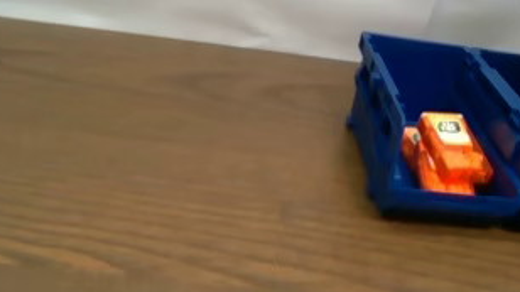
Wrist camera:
What is the length of the orange box at x=449, y=142 at its widest or tallest, whichever is longer?
a) 1.8 centimetres
b) 6.0 centimetres
c) 4.0 centimetres
d) 2.7 centimetres

b

